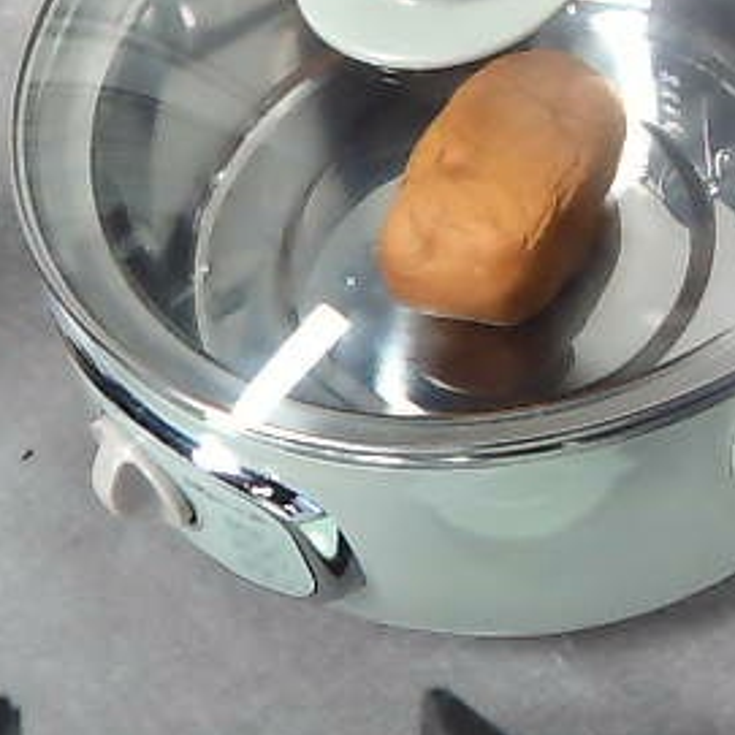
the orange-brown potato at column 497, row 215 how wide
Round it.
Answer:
6 cm
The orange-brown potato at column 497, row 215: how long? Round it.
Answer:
8 cm
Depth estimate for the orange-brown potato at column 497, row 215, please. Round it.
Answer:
33 cm
